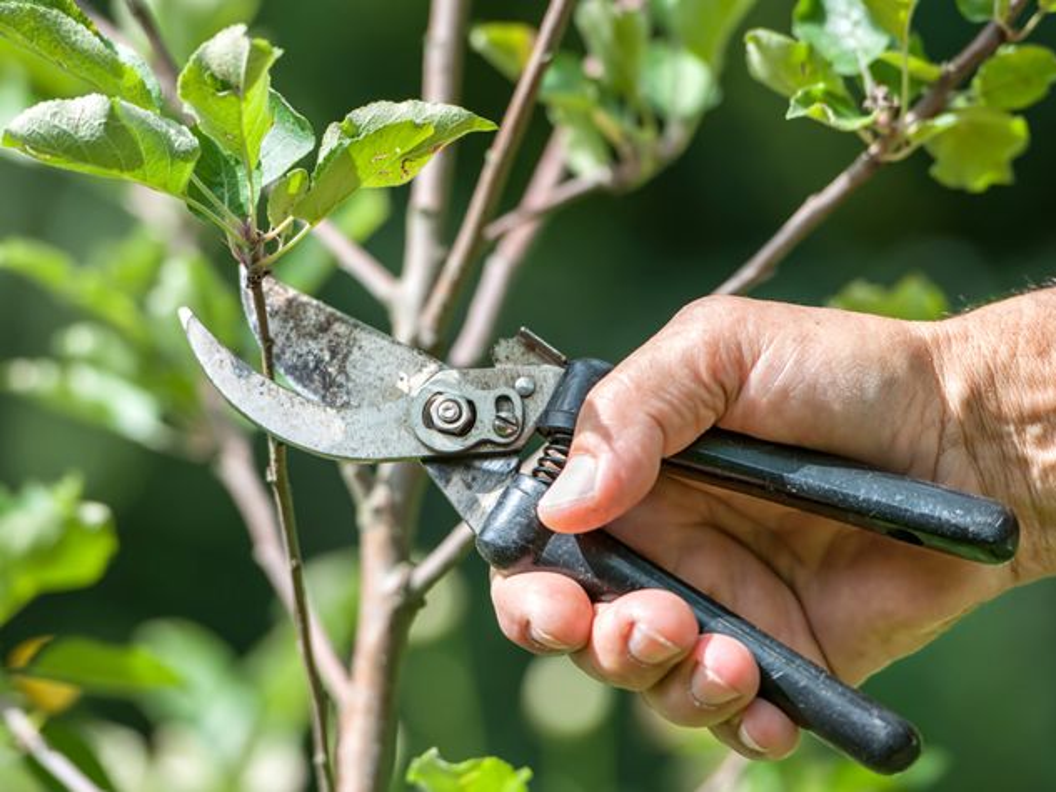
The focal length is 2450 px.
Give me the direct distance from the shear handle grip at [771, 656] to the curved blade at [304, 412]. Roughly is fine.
124 millimeters
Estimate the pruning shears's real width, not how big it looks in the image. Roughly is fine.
50 millimeters
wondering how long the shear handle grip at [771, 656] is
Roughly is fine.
116 millimeters
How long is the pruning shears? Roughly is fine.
209 millimeters
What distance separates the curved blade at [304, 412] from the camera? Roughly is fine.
581 millimeters
